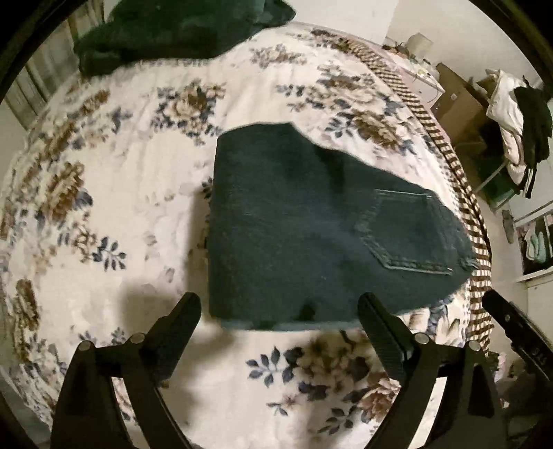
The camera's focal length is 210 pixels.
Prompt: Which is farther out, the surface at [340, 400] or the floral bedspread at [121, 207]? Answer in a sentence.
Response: Of the two, the surface at [340, 400] and the floral bedspread at [121, 207], the farther is the floral bedspread at [121, 207].

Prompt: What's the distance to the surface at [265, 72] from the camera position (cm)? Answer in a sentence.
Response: The distance between the lens and the surface at [265, 72] is 45.8 cm.

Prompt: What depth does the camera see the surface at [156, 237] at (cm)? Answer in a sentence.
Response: The surface at [156, 237] has a depth from the camera of 29.0 cm.

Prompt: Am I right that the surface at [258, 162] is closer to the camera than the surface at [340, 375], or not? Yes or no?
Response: Yes.

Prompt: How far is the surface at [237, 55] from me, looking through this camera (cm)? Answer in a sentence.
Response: From where the picture was taken, the surface at [237, 55] is about 47.7 cm away.

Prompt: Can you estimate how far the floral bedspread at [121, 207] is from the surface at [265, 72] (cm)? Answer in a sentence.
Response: Between the surface at [265, 72] and the floral bedspread at [121, 207], the distance is 49.3 cm.

